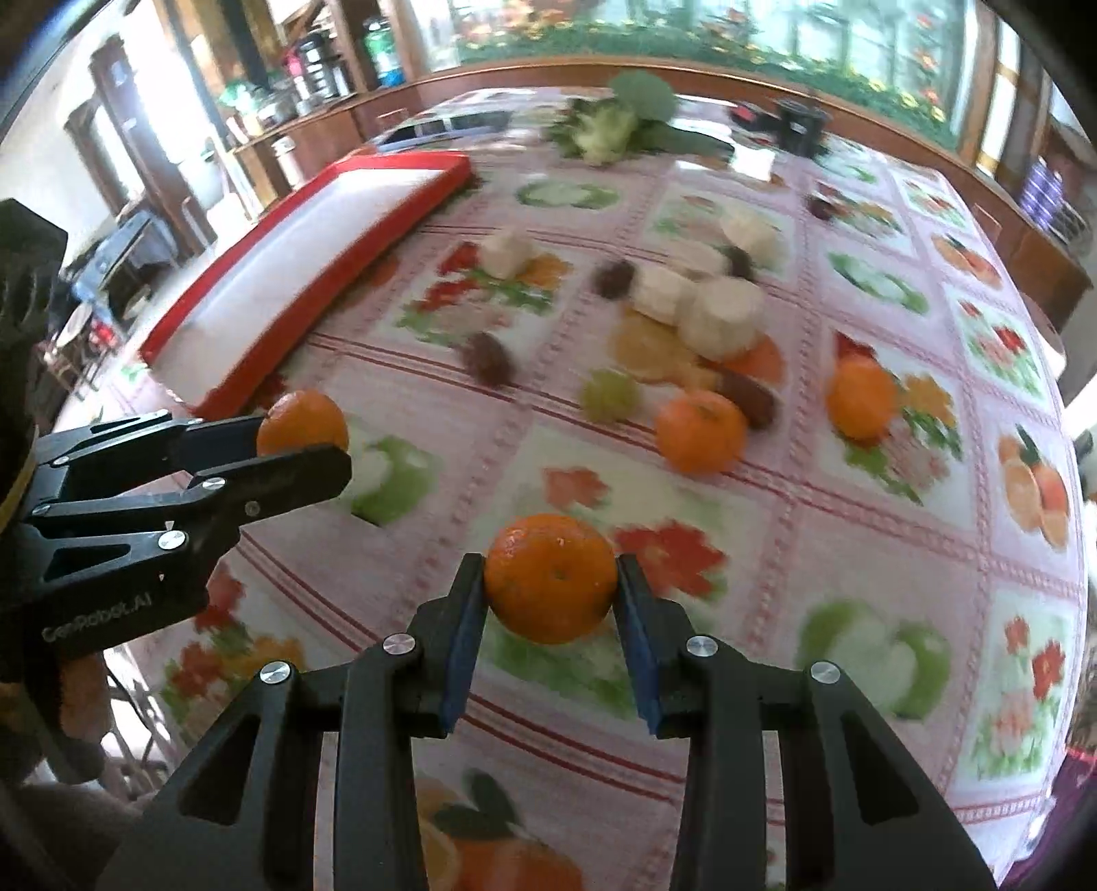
> teleop here, will the green grape-like fruit at (611, 394) fit between the pads at 5.7 cm open? Answer yes or no.
Yes.
> Which is nearer in depth, the red-rimmed white tray or the green grape-like fruit at (611, 394)?
The green grape-like fruit.
